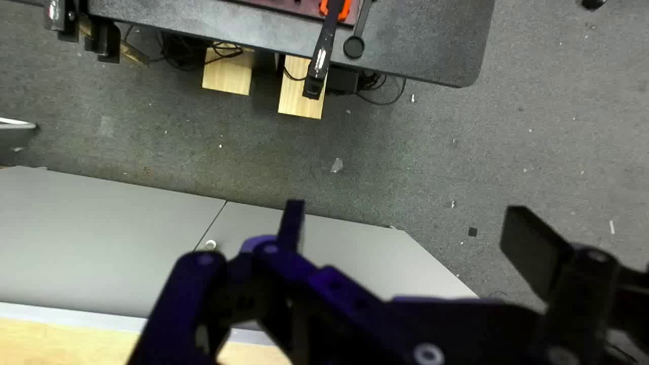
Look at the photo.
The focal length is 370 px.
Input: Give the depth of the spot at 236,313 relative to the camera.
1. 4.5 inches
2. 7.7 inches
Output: 1. 4.5 inches
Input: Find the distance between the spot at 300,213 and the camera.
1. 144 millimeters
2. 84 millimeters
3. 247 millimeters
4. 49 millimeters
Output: 1. 144 millimeters
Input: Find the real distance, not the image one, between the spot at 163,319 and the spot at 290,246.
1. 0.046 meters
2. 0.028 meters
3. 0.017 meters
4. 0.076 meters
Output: 1. 0.046 meters
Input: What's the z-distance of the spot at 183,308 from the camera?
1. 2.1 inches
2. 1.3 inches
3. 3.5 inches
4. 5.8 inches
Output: 3. 3.5 inches
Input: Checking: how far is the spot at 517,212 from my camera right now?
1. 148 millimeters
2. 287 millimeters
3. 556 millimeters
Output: 1. 148 millimeters
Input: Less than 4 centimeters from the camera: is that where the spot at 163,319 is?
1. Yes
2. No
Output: 2. No
